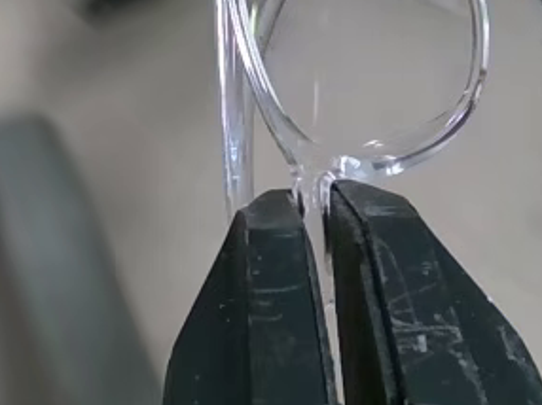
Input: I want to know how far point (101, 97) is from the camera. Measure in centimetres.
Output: It's roughly 20.6 centimetres from the lens.
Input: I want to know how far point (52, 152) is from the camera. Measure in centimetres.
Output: It's roughly 16.7 centimetres from the lens.
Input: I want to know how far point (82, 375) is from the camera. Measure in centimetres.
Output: It's roughly 14.8 centimetres from the lens.
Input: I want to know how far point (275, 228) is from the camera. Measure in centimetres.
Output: It's roughly 8.3 centimetres from the lens.
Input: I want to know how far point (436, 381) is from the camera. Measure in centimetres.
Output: It's roughly 6.5 centimetres from the lens.
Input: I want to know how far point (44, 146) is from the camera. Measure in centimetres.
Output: It's roughly 16.7 centimetres from the lens.
